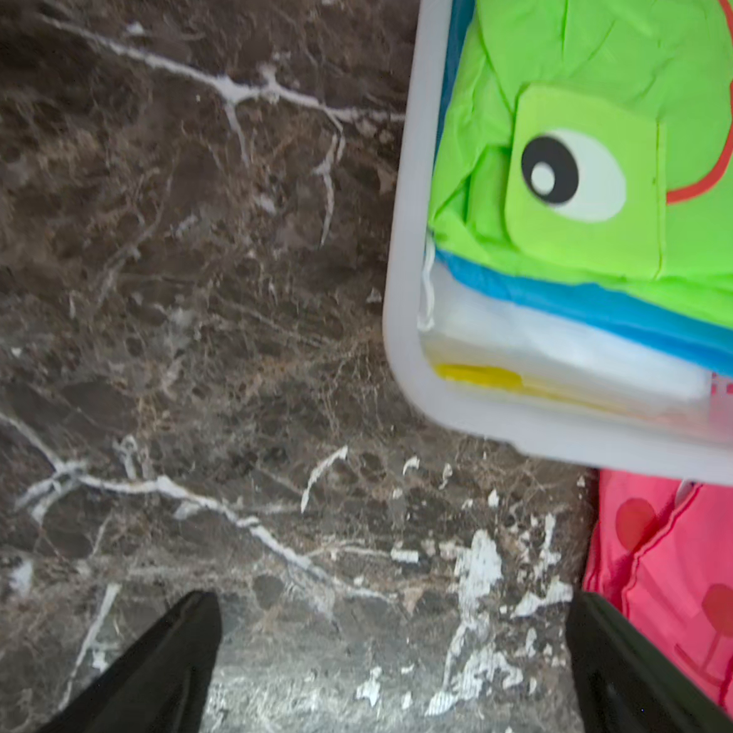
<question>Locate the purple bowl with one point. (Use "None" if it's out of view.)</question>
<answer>None</answer>
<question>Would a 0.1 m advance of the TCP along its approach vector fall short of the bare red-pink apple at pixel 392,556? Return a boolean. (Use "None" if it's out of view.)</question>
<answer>None</answer>
